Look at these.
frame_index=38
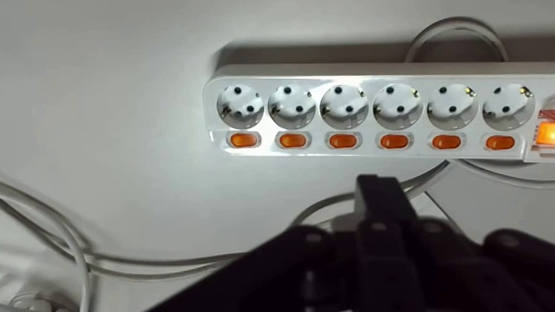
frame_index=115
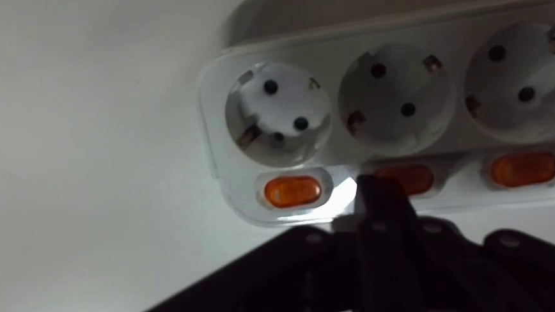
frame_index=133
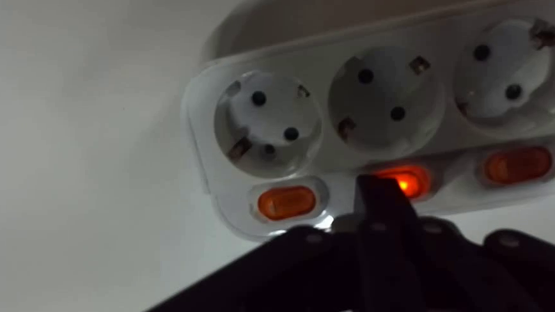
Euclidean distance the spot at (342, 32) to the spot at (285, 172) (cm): 5.5
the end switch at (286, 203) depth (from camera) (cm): 17.8
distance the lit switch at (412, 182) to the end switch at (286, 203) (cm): 4.7
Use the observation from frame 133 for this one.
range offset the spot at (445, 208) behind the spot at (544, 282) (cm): 6.3
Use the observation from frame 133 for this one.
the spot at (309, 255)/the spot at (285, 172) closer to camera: spot at (309, 255)
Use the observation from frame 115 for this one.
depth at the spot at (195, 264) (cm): 24.5
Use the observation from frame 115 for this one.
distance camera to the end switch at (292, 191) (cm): 18.1
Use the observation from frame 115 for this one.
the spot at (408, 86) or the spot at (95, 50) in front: spot at (408, 86)
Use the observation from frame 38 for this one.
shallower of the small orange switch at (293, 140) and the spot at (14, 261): small orange switch at (293, 140)
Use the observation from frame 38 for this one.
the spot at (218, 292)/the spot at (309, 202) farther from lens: spot at (309, 202)
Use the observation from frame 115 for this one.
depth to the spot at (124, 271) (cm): 25.3
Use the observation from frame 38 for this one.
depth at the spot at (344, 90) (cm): 38.0
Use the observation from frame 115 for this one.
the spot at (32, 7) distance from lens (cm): 21.1
